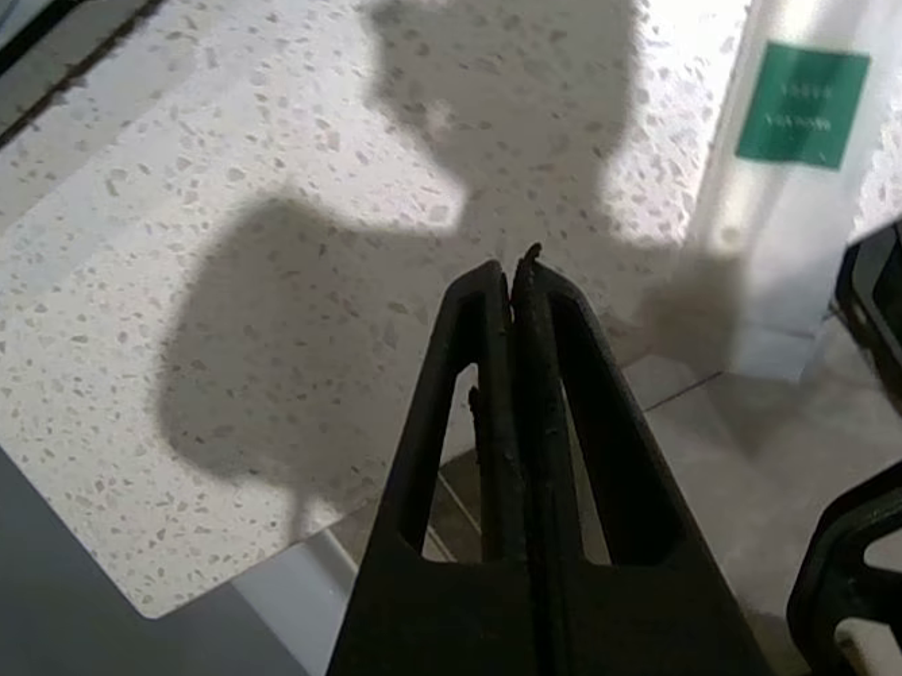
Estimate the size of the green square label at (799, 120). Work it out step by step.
True size: about 2.7 cm
Endpoints: (787, 164), (819, 49)
Size in the image = sqrt((819 - 787)^2 + (164 - 49)^2) = 119 px
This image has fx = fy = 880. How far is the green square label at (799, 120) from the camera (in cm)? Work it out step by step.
Distance from the camera = focal length * true size / size in the image = 880 * 2.7 / 119 = 20.0 cm
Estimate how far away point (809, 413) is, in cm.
112.4
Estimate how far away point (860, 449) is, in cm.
113.6
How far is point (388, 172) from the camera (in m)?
0.245
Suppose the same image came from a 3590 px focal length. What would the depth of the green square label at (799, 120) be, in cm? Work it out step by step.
Distance from the camera = focal length * true size / size in the image = 3590 * 2.7 / 119 = 81.5 cm
